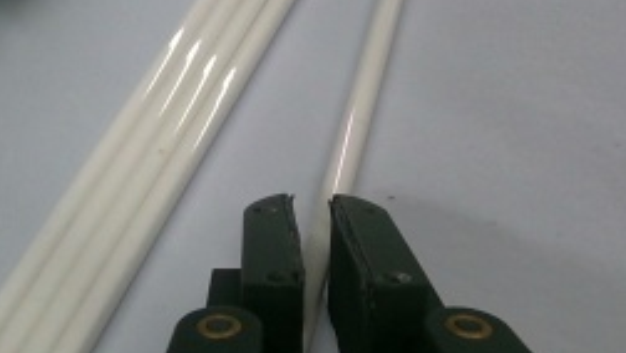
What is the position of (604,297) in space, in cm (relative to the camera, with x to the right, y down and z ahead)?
(5.4, 2.3, 10.5)

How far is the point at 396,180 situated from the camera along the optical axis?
4.64 inches

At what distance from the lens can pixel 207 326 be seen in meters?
0.07

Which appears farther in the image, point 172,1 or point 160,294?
point 172,1

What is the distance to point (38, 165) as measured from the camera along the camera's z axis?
5.29 inches

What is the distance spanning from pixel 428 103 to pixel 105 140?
76 millimetres

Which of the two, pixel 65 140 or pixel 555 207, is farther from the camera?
pixel 65 140

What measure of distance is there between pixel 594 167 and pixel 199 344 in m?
0.09

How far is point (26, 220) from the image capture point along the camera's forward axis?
0.426 feet

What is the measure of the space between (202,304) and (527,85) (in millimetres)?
84

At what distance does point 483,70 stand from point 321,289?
0.200 feet

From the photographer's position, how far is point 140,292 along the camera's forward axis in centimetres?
12.0

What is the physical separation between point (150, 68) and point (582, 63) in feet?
0.32

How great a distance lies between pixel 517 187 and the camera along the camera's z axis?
0.371 ft

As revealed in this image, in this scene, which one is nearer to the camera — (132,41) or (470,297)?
(470,297)

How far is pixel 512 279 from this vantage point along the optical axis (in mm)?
108

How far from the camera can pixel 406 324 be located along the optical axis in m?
0.07

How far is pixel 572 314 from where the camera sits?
105 millimetres

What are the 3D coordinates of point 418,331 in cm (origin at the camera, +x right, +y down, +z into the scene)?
(1.4, 2.0, 7.1)

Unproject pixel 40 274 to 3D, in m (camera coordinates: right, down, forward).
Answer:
(-0.064, 0.023, 0.122)

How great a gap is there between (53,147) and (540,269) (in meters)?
0.12
